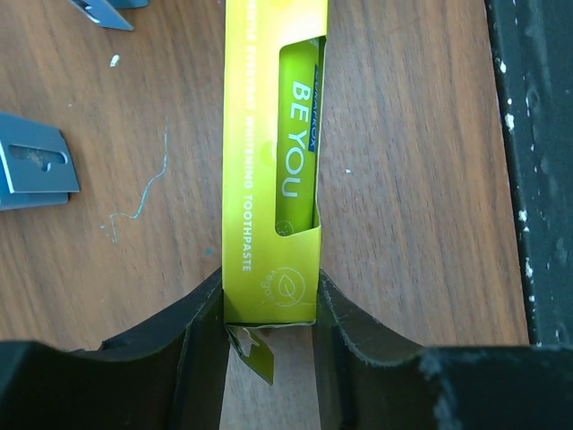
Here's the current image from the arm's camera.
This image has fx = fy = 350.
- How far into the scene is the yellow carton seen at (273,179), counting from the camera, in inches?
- 4.5 inches
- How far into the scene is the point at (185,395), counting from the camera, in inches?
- 2.9 inches
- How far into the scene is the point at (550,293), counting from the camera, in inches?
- 6.1 inches
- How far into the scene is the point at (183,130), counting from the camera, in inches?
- 5.9 inches
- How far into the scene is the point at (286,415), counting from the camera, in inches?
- 6.3 inches
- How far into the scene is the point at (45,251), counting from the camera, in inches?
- 6.1 inches
